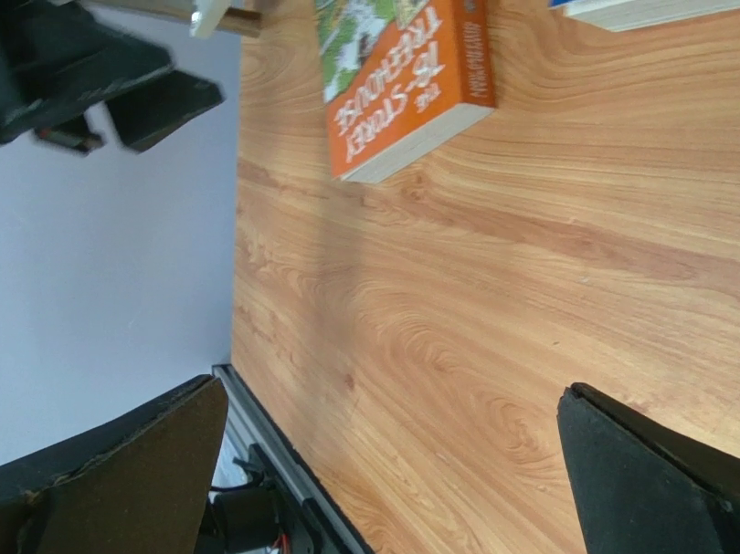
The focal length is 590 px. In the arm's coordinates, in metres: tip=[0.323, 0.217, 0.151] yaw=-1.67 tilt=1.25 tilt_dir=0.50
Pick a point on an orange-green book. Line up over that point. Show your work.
Orange-green book: pixel (405, 76)
Going straight down, the gripper lands at: (699, 373)
Offset right in the image ≈ -0.145 m
Offset up in the image ≈ 0.159 m
Image right, in the arm's axes = (cos(yaw), sin(yaw)) = (cos(-1.67), sin(-1.67)) = (-0.099, -0.995)
Image up, in the arm's axes = (-sin(yaw), cos(yaw)) = (0.995, -0.099)
Move = offset right * image right + offset up * image up = -0.145 * (-0.099, -0.995) + 0.159 * (0.995, -0.099) = (0.173, 0.129) m
Target = tip + move = (0.323, 0.217) + (0.173, 0.129) = (0.496, 0.346) m
Distance to move = sqrt(0.173^2 + 0.129^2) = 0.216 m
Already lined up (within 0.02 m)? 0.216 >= 0.02, so no
